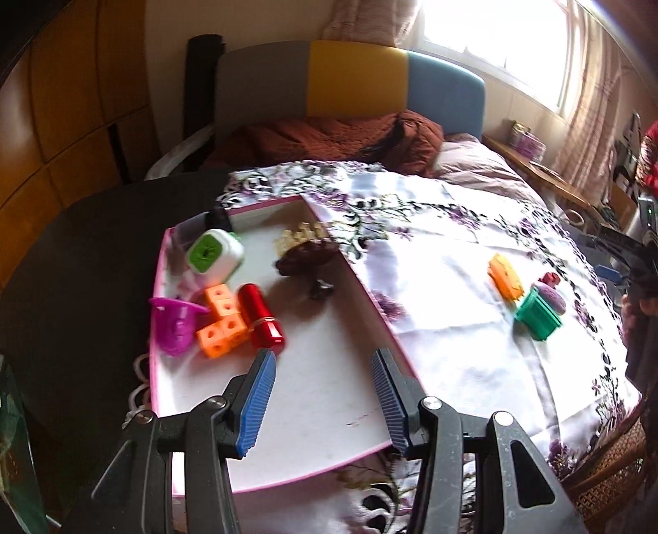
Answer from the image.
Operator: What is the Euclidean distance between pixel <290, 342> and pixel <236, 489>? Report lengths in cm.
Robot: The real-world distance between pixel <290, 342> and pixel <236, 489> is approximately 13.3 centimeters.
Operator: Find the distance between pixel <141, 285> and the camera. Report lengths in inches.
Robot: In this image, the depth of pixel <141, 285> is roughly 10.0 inches.
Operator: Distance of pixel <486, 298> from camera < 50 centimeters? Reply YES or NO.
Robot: YES.
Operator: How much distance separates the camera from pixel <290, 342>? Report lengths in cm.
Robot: The range from the camera to pixel <290, 342> is 21.4 centimeters.
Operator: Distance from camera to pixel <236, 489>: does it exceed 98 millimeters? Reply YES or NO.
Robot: YES.
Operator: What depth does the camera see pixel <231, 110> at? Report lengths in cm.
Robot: From the lens, pixel <231, 110> is about 77.4 centimeters away.
